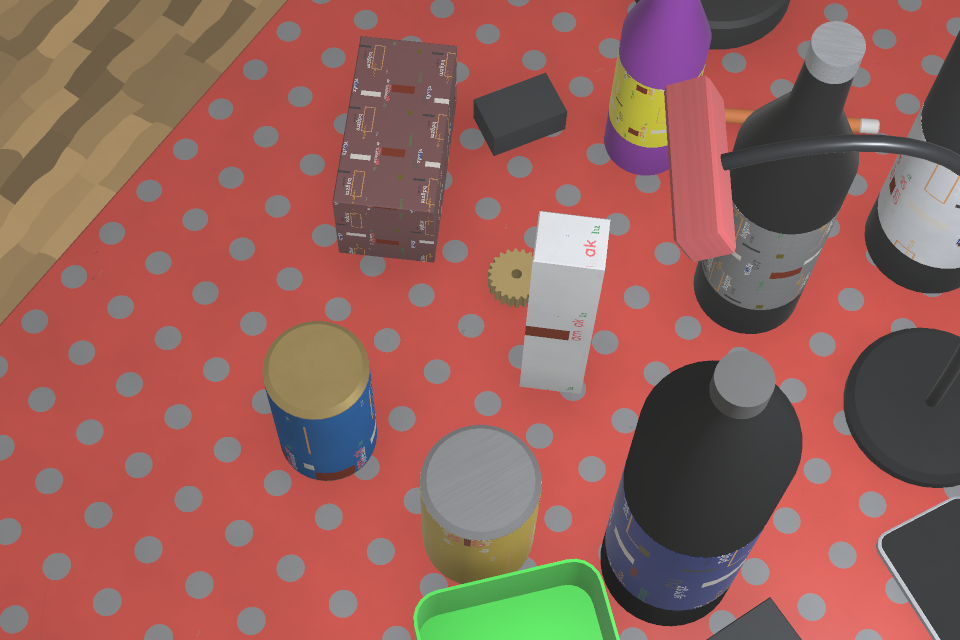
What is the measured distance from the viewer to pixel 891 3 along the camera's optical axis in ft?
4.14

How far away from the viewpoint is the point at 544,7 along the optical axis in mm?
1254

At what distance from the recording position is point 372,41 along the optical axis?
3.761ft

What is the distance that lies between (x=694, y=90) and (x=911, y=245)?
355 mm

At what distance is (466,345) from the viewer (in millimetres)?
1131

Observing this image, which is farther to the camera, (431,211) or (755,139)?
(431,211)

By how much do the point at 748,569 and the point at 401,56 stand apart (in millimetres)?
429

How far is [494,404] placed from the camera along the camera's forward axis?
3.651 feet

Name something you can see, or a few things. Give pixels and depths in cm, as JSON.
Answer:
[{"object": "gear", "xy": [507, 275], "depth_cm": 113.9}, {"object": "can", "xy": [321, 399], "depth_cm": 98.1}]

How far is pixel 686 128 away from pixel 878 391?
36.8cm

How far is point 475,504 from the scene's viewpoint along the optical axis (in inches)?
38.06

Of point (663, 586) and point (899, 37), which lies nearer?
point (663, 586)

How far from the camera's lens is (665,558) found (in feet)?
3.04

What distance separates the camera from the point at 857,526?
3.544 feet

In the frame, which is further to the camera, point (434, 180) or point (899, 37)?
point (899, 37)

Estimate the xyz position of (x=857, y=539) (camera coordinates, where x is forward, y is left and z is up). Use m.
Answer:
(1.077, -0.252, -0.147)

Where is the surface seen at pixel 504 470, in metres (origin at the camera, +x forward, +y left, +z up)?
(0.976, -0.015, -0.091)

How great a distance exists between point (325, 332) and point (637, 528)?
0.23m
